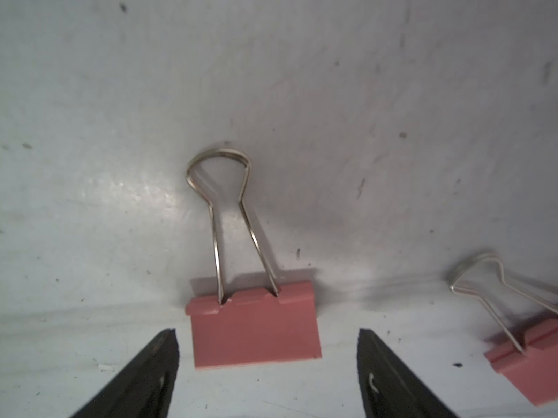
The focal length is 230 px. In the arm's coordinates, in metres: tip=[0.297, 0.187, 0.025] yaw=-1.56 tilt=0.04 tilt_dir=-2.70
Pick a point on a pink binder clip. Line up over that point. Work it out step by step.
Pink binder clip: pixel (255, 326)
Where the gripper would land: (269, 343)
Gap right in the picture ≈ -0.006 m
Gap up in the picture ≈ 0.007 m
Picture right, in the arm's axes = (cos(yaw), sin(yaw)) = (cos(-1.56), sin(-1.56)) = (0.011, -1.000)
Picture up, in the arm's axes = (-sin(yaw), cos(yaw)) = (1.000, 0.011)
Move = gap right × picture right + gap up × picture up = -0.006 × (0.011, -1.000) + 0.007 × (1.000, 0.011) = (0.007, 0.006) m
Goal = tip + move = (0.297, 0.187) + (0.007, 0.006) = (0.304, 0.193) m
Distance to move = √(0.007² + 0.006²) = 0.009 m
Lined up before the move (within 0.02 m)? 0.009 < 0.02, so yes
